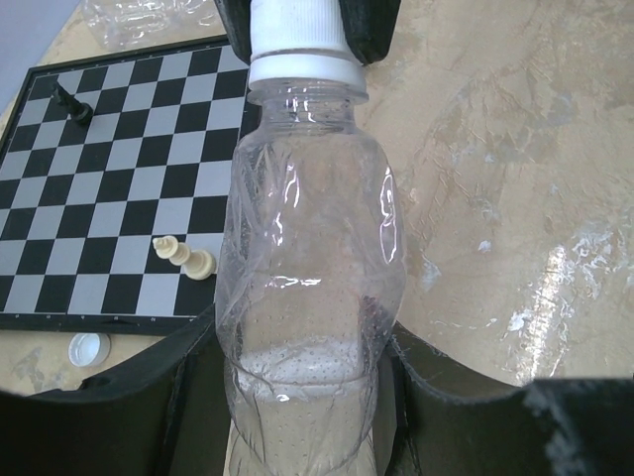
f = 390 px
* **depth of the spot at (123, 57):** 0.437 m.
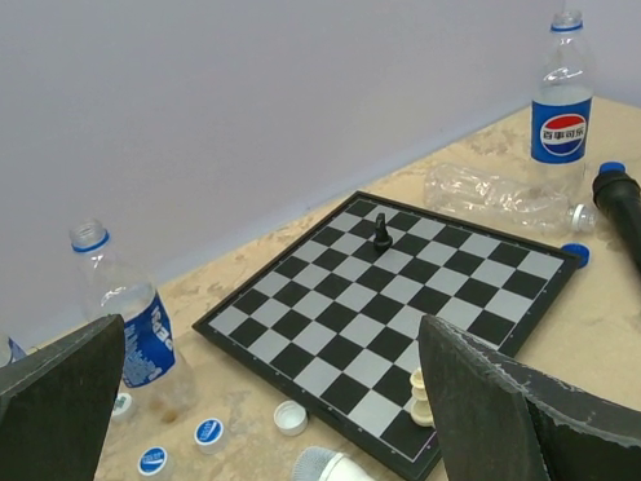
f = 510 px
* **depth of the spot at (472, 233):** 0.619 m.
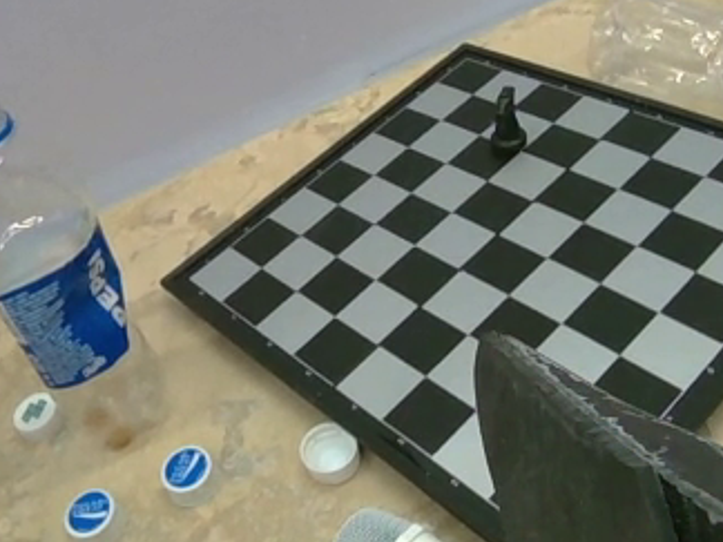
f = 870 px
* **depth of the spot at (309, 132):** 0.696 m.
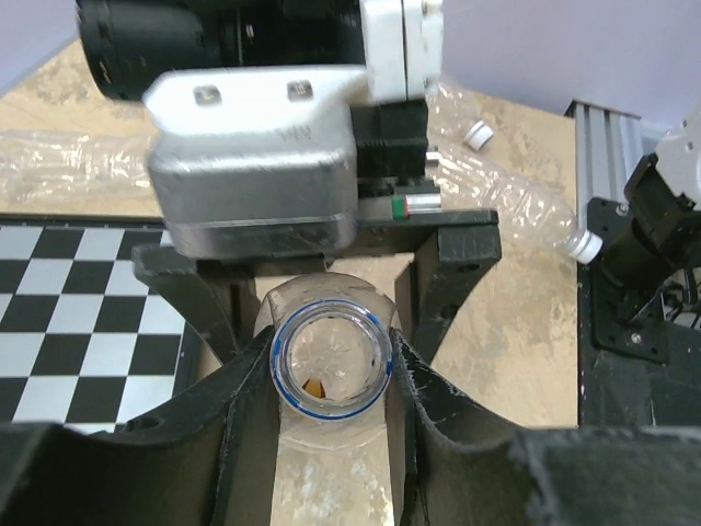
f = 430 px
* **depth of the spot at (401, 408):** 0.081 m.
